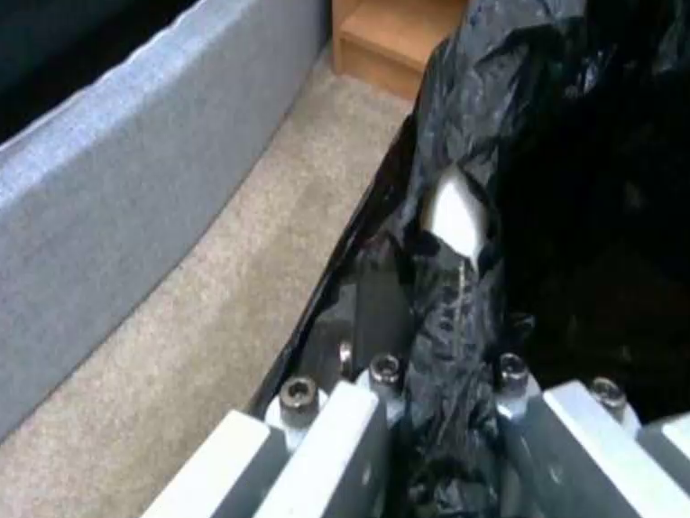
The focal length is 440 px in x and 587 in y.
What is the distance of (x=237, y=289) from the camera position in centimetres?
54.9

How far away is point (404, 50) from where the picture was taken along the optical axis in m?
0.701

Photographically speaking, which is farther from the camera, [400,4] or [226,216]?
[400,4]

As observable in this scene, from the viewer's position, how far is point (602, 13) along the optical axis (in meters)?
0.153

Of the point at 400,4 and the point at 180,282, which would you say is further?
the point at 400,4

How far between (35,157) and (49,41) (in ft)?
0.258

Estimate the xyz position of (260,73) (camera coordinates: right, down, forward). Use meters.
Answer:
(-0.113, -0.187, 0.608)

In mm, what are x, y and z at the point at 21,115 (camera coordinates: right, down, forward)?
(-282, -94, 409)

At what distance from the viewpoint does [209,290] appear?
0.549 m

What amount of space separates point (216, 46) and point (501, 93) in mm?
455

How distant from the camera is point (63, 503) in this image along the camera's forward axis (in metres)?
0.429

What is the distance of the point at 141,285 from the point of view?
0.526 meters

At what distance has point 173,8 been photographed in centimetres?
49.5

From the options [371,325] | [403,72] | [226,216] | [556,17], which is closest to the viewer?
[371,325]

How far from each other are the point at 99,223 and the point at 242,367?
0.586 ft

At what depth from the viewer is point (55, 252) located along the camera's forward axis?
0.429 metres

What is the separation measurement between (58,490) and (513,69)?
48.8 cm

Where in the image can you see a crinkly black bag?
(632,103)
